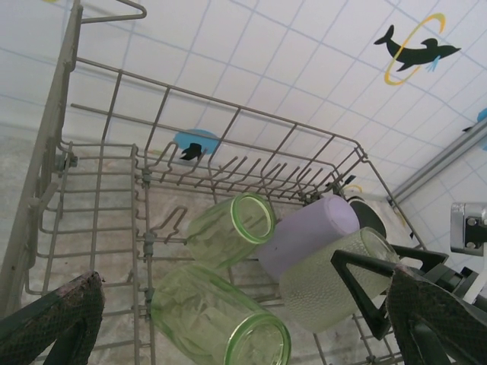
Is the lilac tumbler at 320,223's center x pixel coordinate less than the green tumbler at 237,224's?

No

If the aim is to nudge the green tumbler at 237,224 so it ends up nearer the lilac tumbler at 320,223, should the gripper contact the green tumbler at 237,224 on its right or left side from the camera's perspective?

Left

